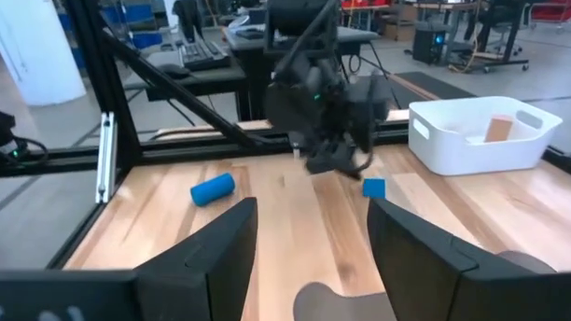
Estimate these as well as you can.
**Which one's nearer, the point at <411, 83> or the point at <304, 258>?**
point at <304, 258>

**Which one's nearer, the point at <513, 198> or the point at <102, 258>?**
point at <102, 258>

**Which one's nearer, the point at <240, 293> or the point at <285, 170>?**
point at <240, 293>

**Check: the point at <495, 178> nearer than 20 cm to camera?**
Nope.

